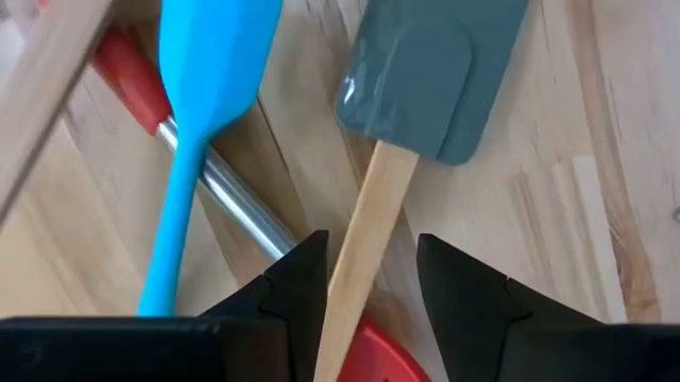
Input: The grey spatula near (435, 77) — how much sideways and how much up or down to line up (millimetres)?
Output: 25 to the right; 52 up
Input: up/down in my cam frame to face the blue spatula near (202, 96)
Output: up
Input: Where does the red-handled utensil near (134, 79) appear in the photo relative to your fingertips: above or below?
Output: above
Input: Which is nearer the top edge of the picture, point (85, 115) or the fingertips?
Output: point (85, 115)
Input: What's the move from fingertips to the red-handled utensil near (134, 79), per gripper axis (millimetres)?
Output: 88 to the left; 52 up; 38 forward
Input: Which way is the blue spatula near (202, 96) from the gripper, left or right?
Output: left
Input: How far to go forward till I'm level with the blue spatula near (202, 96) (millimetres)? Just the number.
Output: 24
